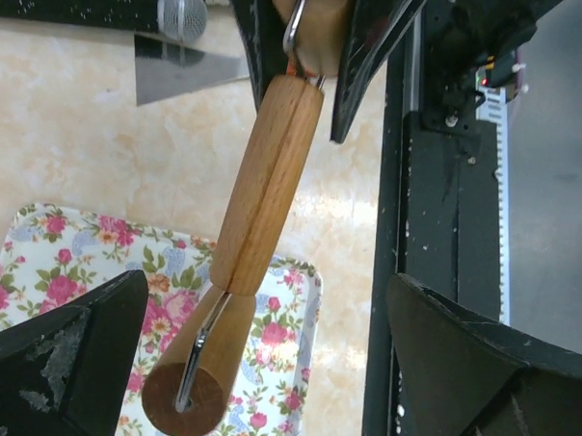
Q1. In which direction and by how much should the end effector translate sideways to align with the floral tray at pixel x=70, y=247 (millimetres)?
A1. 181 millimetres left

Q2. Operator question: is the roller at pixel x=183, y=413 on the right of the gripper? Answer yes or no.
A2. no

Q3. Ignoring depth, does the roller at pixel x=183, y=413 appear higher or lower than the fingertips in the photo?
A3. lower

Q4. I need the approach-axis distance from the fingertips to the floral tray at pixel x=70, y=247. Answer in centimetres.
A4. about 15.7 centimetres

